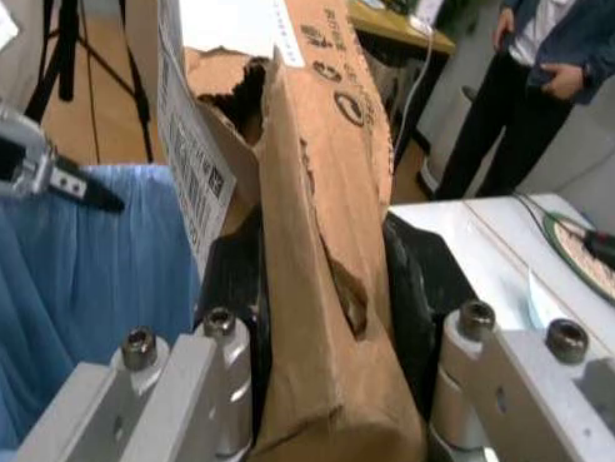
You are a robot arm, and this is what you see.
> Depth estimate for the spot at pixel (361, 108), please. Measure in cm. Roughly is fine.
13 centimetres
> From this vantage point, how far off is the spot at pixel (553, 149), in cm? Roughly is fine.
245 centimetres
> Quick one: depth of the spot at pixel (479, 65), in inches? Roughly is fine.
108 inches
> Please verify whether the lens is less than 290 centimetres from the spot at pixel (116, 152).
Yes
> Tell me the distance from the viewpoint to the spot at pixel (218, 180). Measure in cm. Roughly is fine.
13 centimetres
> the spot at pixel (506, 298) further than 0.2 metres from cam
Yes
